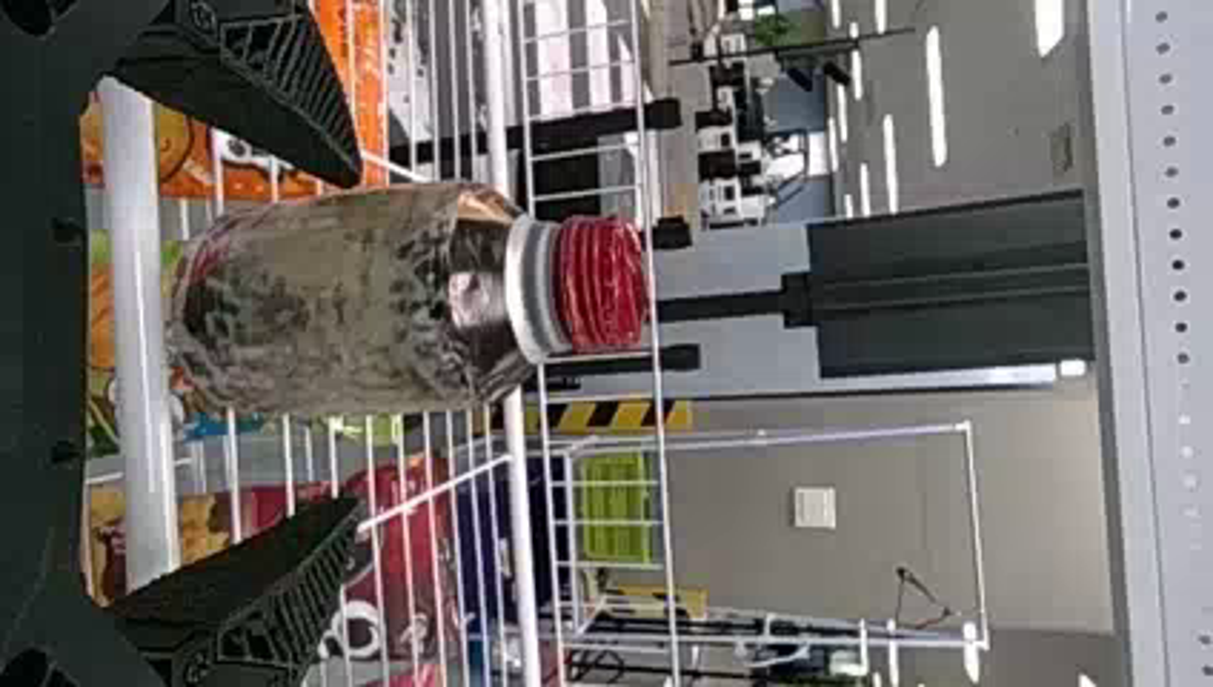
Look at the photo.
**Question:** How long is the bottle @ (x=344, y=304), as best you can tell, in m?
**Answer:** approx. 0.131 meters

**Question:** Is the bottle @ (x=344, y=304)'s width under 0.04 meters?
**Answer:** no

